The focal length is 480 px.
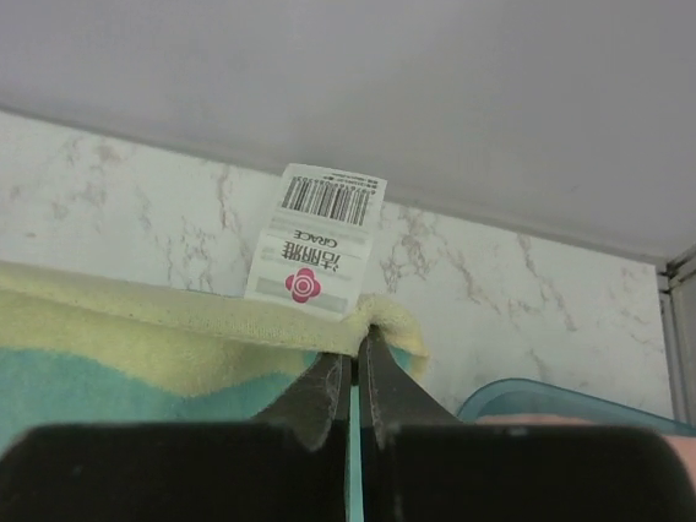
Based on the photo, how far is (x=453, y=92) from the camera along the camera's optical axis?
0.52 meters

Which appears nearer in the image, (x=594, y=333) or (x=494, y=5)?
(x=494, y=5)

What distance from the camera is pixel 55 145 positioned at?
661 mm

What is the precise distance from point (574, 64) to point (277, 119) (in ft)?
1.12

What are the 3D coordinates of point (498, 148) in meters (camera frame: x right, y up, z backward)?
(0.181, 0.135, -0.574)

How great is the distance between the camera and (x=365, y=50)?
0.50 metres

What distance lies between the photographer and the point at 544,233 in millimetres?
670

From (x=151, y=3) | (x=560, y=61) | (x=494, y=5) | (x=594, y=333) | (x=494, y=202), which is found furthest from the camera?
(x=494, y=202)

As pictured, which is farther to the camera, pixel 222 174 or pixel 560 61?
pixel 222 174

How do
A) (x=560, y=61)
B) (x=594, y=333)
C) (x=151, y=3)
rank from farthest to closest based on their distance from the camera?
(x=594, y=333) → (x=151, y=3) → (x=560, y=61)

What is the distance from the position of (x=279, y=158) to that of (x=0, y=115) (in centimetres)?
39.2

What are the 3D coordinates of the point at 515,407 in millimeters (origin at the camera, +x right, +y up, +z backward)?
(170, -149, -476)

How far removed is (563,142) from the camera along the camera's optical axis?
1.788ft

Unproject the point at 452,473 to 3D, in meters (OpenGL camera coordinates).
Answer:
(0.007, -0.014, -0.032)

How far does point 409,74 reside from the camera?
51.1 cm

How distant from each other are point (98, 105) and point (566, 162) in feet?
2.00

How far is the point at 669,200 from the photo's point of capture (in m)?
0.59

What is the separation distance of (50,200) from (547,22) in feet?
1.99

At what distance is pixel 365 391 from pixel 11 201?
26.73 inches

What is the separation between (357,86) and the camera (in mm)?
539

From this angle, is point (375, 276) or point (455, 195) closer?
point (375, 276)

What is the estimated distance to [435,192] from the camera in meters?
0.66

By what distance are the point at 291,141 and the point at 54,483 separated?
628 millimetres
